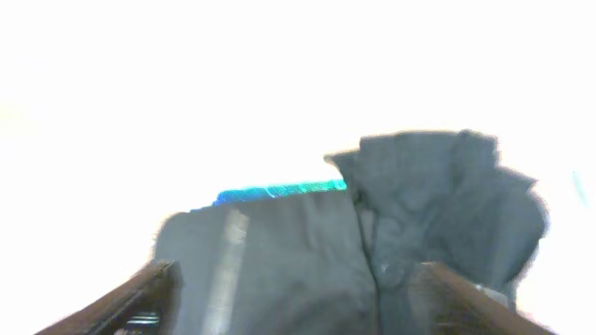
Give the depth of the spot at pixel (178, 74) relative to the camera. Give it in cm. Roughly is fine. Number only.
49

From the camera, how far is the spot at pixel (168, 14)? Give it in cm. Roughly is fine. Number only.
38

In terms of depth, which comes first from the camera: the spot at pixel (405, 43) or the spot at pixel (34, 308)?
spot at pixel (405, 43)

